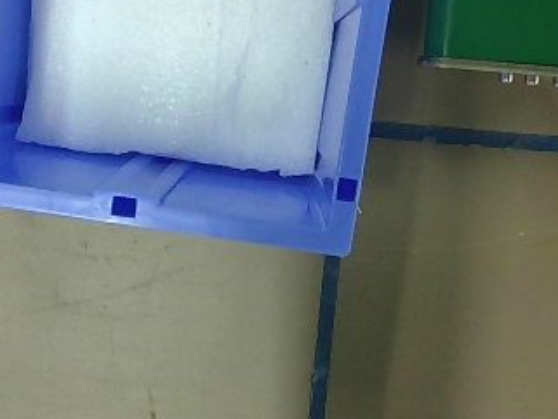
depth reading for the spot at pixel [492, 256] ... 49.1cm
the spot at pixel [292, 254] camera depth ... 48.9cm
Euclidean the spot at pixel [492, 256]–the spot at pixel [292, 254] ... 12.2cm
3D dist the spot at pixel [470, 164] to the spot at pixel [451, 292] ... 8.0cm
